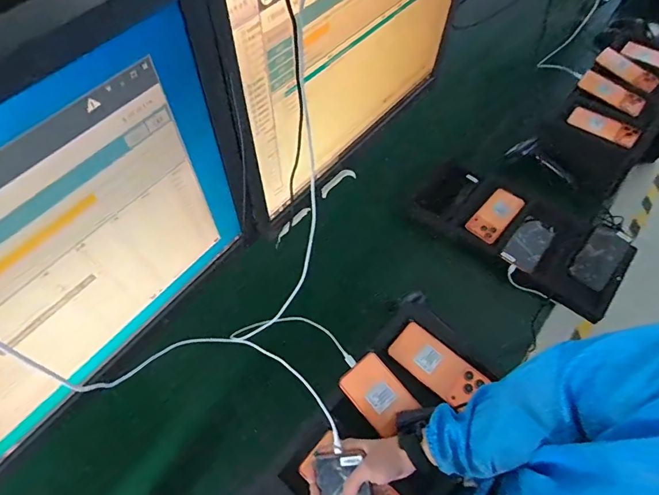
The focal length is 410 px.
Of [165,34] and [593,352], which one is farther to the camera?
[593,352]

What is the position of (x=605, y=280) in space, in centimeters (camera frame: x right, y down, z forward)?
(54.8, 6.5, 81.8)

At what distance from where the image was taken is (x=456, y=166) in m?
1.031

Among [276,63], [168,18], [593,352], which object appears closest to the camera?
[168,18]

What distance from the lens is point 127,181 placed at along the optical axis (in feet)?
0.907

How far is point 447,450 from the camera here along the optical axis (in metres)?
0.499

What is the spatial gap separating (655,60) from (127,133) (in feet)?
4.223

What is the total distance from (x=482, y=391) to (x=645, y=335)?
0.197m

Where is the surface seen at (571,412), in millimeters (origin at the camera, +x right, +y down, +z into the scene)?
(239, 163, 406)

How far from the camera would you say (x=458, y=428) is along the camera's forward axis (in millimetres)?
495

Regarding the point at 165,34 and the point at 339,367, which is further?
the point at 339,367

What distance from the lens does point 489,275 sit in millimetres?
903

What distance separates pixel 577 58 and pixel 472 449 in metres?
1.011

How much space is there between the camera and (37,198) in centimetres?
23.1

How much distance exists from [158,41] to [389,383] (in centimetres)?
56.6

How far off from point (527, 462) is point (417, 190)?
67.6cm

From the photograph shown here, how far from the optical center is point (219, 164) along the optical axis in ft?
1.154

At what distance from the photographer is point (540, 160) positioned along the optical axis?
976mm

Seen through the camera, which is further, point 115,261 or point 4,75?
point 115,261

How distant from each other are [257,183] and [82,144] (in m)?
0.190

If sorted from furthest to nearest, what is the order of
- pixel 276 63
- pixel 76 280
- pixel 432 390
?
pixel 432 390
pixel 276 63
pixel 76 280

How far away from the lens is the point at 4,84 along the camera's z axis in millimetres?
189

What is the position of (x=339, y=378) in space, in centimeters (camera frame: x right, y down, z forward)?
(1.6, 20.8, 65.6)
